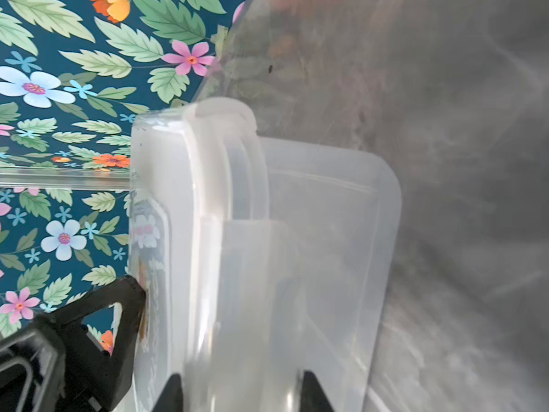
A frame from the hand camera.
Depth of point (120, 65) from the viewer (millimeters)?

336mm.

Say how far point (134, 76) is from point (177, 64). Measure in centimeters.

5.9cm.

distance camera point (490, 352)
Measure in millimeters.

98mm.

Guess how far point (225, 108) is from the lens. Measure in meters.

0.080m.

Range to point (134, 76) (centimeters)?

35.6cm.

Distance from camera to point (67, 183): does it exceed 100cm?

Nope.

